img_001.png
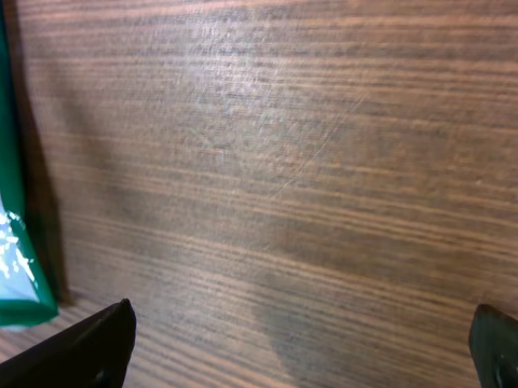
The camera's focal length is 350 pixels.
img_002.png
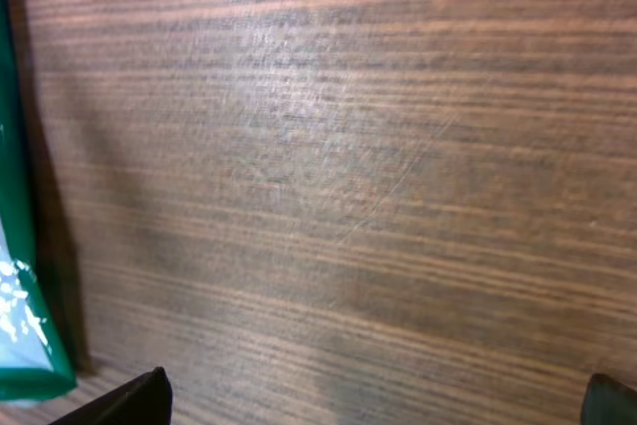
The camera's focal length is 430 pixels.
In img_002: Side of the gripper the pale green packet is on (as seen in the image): left
